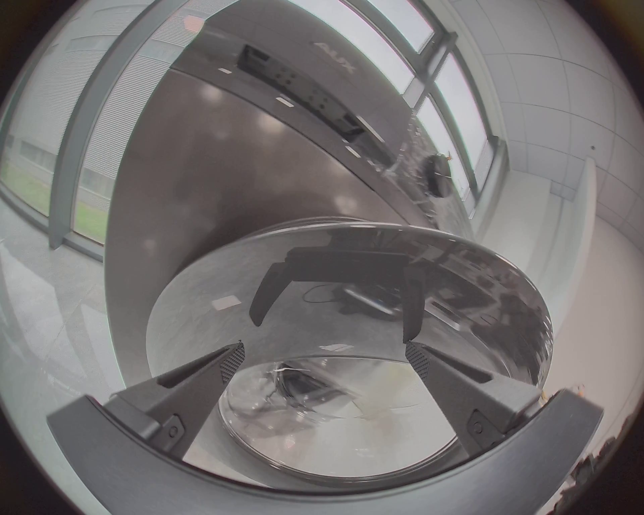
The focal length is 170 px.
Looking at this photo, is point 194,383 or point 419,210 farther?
point 419,210

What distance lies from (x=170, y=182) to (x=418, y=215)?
25.9 cm

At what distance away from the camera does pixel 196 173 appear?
102 millimetres

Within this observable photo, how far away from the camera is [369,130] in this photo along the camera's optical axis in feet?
0.43

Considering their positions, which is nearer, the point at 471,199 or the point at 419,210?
the point at 419,210

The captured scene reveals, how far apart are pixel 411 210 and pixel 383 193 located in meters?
0.05

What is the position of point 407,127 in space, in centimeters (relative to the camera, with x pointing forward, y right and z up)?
(14.7, 9.2, 13.9)

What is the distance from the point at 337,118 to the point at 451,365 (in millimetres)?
180

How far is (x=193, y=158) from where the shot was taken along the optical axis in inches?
3.78

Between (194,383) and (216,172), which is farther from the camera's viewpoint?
(216,172)

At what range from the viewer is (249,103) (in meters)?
0.09

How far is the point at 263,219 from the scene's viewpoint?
0.14 m

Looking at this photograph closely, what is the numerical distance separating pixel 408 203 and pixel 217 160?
0.20 metres

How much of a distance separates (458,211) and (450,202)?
0.04 meters

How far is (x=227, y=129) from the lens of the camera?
97 millimetres

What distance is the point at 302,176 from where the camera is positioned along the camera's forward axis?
0.13 meters

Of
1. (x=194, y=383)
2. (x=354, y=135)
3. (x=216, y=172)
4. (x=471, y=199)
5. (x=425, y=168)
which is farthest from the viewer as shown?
(x=471, y=199)

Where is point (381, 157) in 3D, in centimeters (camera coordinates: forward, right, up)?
(14.9, 5.8, 9.7)

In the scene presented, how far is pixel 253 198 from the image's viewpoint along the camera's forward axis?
0.13 meters

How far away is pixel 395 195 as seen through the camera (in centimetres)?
17.7

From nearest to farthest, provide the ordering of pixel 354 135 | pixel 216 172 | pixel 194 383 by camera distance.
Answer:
pixel 194 383, pixel 216 172, pixel 354 135

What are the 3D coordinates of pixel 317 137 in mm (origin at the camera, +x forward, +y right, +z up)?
(124, -3, 97)

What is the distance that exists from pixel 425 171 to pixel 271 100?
0.591 ft
